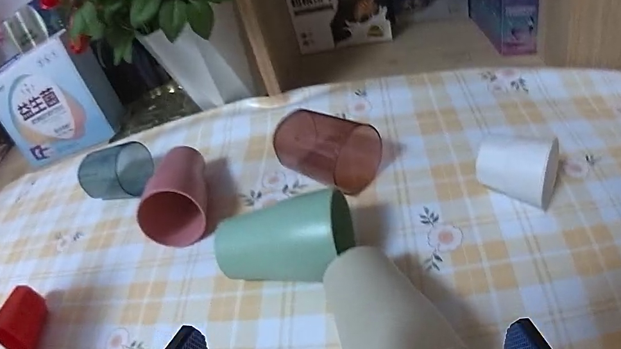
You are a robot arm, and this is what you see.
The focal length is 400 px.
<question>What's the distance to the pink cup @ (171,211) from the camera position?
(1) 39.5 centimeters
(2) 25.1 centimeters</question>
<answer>(1) 39.5 centimeters</answer>
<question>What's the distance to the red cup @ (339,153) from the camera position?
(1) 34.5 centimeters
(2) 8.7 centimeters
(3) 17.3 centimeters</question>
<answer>(1) 34.5 centimeters</answer>
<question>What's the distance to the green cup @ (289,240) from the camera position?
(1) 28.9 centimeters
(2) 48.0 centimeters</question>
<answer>(1) 28.9 centimeters</answer>
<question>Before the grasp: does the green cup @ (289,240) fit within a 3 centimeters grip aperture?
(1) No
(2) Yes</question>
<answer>(1) No</answer>
